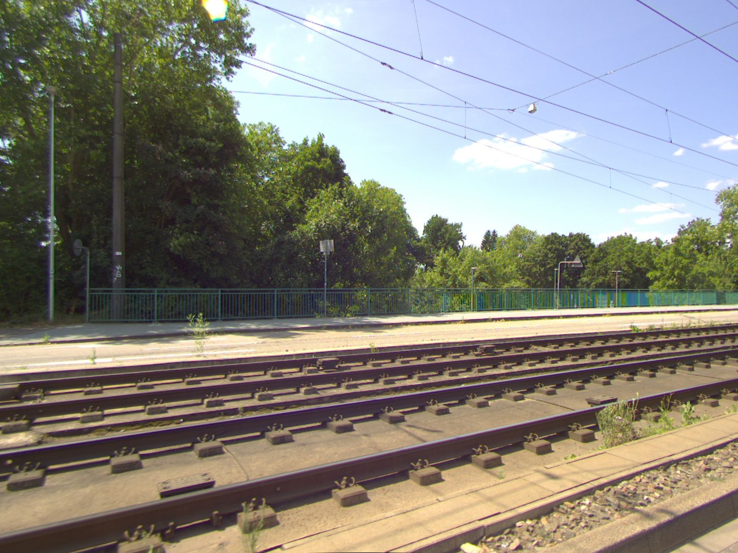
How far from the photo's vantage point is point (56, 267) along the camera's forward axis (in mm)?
19216

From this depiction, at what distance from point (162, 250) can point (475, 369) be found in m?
17.6

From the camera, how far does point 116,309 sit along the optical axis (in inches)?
729

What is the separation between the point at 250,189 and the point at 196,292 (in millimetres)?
9013

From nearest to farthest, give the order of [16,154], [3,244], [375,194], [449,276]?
[3,244]
[16,154]
[375,194]
[449,276]

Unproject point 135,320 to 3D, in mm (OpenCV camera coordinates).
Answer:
(-8851, 1619, 17194)

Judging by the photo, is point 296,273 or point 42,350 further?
point 296,273

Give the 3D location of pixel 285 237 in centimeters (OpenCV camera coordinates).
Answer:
(-415, -188, 2271)

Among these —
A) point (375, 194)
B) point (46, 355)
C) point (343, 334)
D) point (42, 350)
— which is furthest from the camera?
point (375, 194)

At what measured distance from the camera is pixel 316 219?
2261 centimetres

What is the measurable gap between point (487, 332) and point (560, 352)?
4.74 m

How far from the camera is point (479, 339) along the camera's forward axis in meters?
11.5

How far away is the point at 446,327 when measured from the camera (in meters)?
16.1

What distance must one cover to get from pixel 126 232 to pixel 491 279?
4587cm

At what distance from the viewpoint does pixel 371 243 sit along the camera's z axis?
23895 millimetres

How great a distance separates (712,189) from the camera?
5608 cm

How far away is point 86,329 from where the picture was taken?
14.6 m

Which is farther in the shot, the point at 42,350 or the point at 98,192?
the point at 98,192

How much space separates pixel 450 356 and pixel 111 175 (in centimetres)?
1947

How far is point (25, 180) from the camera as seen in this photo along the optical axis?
19313mm

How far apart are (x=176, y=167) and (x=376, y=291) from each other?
1216cm

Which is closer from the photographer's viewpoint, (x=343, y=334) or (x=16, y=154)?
(x=343, y=334)

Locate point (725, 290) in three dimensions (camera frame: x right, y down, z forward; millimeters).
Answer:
(36536, 1354, 46488)
